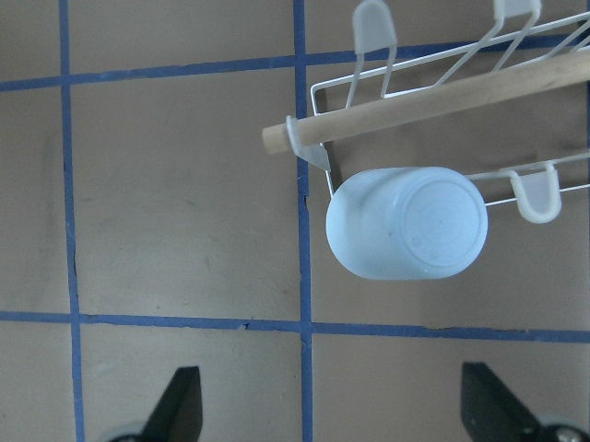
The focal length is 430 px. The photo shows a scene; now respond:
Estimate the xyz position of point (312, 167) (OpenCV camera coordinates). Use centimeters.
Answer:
(1.3, -4.8, 38.4)

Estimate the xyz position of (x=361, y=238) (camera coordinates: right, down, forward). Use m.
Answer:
(0.037, 0.010, 0.245)

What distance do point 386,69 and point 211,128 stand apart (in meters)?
0.166

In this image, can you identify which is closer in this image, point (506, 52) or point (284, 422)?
point (506, 52)

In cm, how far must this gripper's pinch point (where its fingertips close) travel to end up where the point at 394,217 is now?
8.8

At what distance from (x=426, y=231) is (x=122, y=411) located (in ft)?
1.227

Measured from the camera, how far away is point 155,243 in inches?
16.39

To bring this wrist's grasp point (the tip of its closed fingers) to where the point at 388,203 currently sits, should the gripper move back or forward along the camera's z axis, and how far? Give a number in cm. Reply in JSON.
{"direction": "forward", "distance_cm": 5.7}

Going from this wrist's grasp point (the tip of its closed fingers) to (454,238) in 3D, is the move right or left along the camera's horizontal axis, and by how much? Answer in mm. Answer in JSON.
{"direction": "right", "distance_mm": 68}

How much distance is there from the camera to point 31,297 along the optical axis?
44.6 centimetres

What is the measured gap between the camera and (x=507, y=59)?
1.147 feet

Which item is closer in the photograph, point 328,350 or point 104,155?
point 328,350

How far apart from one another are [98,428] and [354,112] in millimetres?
422

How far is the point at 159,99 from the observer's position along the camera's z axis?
1.339 feet

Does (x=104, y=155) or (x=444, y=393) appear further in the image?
(x=104, y=155)

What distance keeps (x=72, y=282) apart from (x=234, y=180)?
0.201 m

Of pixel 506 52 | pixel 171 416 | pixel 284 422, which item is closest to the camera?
pixel 171 416

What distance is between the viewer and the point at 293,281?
15.44 inches

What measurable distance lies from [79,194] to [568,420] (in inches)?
19.22

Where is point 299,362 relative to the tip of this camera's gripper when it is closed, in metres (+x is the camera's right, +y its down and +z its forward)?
(-0.010, 0.073, 0.234)

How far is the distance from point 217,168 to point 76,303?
204 mm

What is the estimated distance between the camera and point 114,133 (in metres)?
0.419

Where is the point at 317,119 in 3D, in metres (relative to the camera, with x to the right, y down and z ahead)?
(0.010, -0.049, 0.207)

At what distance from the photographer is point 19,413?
1.495 feet

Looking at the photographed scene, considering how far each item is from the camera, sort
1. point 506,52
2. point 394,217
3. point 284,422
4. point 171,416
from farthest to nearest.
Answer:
point 284,422 → point 506,52 → point 394,217 → point 171,416

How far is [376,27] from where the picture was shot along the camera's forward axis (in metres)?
0.217

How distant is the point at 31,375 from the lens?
1.478 ft
